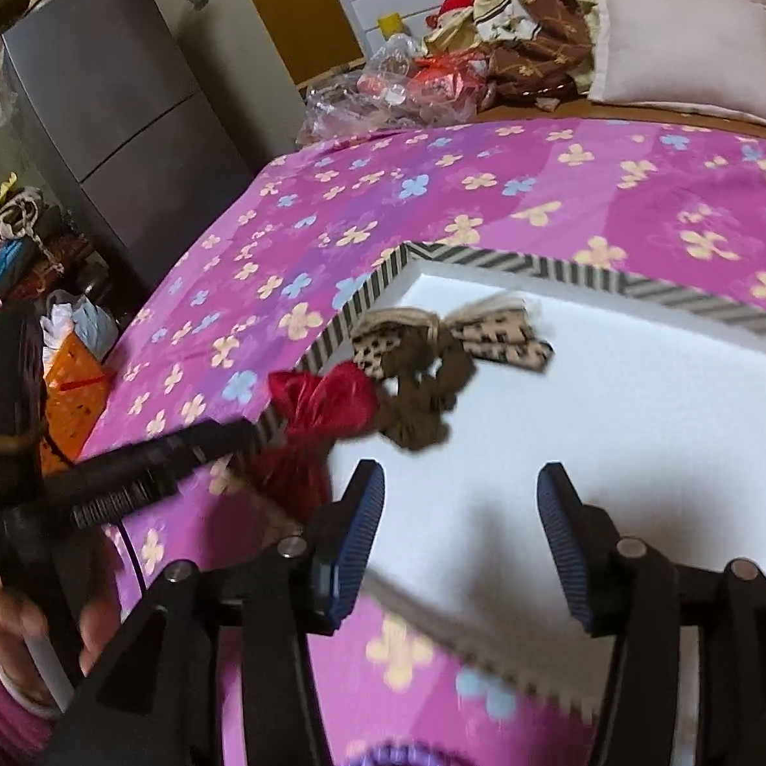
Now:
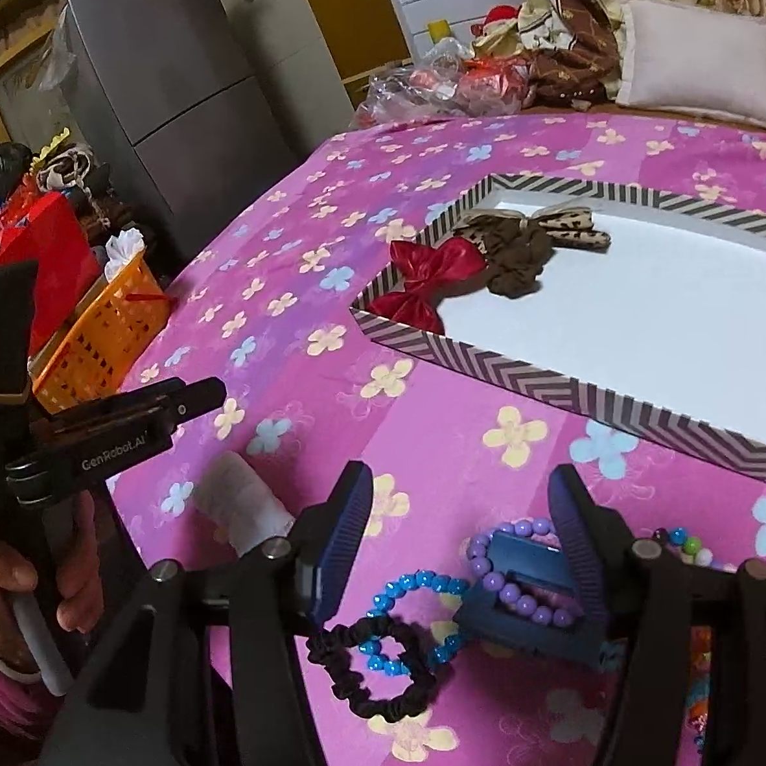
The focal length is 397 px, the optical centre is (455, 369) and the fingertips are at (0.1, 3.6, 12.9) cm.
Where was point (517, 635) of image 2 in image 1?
out of view
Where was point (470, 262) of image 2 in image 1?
[360, 402]
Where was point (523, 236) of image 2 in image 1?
[431, 354]
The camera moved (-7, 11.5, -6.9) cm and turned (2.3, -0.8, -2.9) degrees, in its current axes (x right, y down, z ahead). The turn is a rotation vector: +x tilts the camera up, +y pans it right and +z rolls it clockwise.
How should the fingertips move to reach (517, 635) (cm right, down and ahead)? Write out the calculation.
Match in image 1: out of view, so can't triangulate
Depth ≈ 13.3 cm
Right of the camera ≈ 2.5 cm
Down from the camera ≈ 10.8 cm
From the fingertips = (right, down, depth) − fingertips = (2.5, 10.8, 13.3) − (0.1, 3.6, 12.9) = (2.4, 7.2, 0.4) cm
Between the fingers? no
